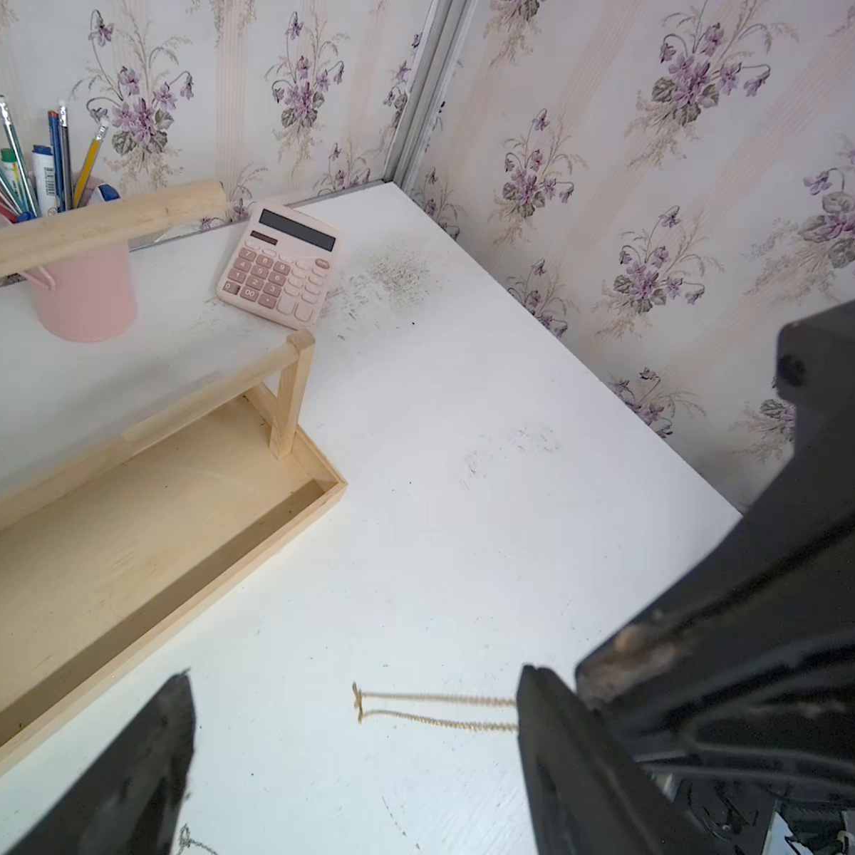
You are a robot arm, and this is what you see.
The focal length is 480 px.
Question: Determine the left-right offset of the pink pen cup from the fingertips.
Answer: 251 mm left

Question: Tell me whether the jaws would still fall short of the pink pen cup once pushed 500 mm along their axis. Yes or no?
Answer: no

